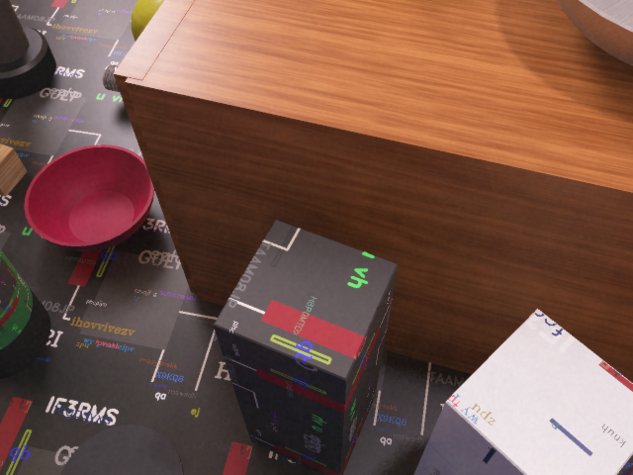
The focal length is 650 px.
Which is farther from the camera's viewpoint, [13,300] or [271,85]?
[13,300]

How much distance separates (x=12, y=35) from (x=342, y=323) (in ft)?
1.685

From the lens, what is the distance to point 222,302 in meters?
0.536

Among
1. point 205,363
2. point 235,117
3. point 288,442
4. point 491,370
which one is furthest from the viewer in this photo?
point 205,363

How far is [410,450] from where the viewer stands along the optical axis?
0.472 metres

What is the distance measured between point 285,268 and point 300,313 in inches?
1.05

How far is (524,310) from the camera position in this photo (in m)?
0.408

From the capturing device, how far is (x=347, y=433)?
39.2 centimetres

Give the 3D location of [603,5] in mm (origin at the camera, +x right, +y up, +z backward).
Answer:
(163, 132, -369)

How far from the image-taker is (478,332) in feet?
1.472

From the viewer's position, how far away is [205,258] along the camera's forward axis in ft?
1.582

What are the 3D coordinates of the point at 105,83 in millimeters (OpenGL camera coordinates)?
(-211, 154, -650)

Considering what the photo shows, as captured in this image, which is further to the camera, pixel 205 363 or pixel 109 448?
pixel 205 363

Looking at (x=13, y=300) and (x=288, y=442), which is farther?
(x=13, y=300)

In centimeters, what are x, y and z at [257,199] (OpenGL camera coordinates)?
(-3.6, 2.3, -39.8)

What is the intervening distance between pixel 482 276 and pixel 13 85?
0.521 m

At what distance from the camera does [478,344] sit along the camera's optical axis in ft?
1.518

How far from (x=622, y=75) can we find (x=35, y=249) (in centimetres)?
48.0

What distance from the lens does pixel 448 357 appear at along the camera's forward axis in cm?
49.3

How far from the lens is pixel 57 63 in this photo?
70.9cm

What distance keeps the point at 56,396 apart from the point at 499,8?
416 millimetres

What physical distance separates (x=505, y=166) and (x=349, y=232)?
0.376 ft

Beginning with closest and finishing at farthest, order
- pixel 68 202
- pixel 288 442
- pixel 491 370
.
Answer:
pixel 491 370 → pixel 288 442 → pixel 68 202
